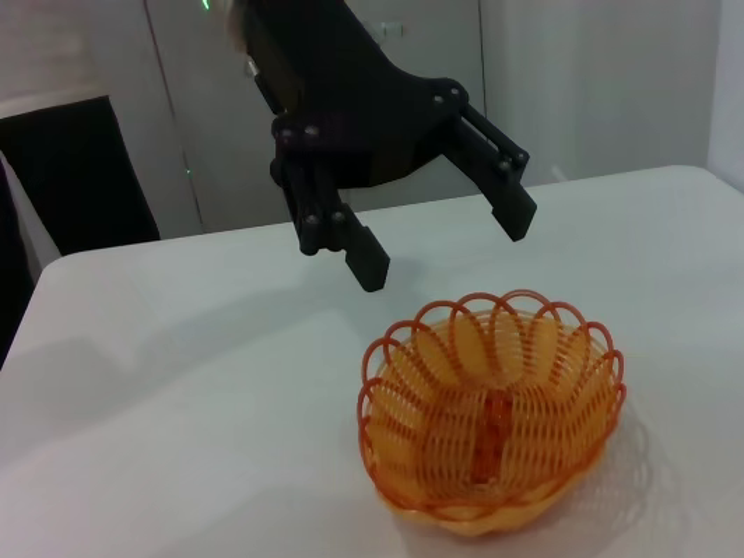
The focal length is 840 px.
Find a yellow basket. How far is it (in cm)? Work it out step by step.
Pixel: (560, 460)
Endpoints: (358, 422), (620, 404)
Apparent size = √((620 − 358)² + (422 − 404)²) = 263 px
True size ≈ 13.7 cm
Depth = focal length × true size ÷ apparent size = 840 × 13.7 ÷ 263 = 43.8 cm
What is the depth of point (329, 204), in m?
0.325
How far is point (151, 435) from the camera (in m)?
0.506
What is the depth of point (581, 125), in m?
1.228
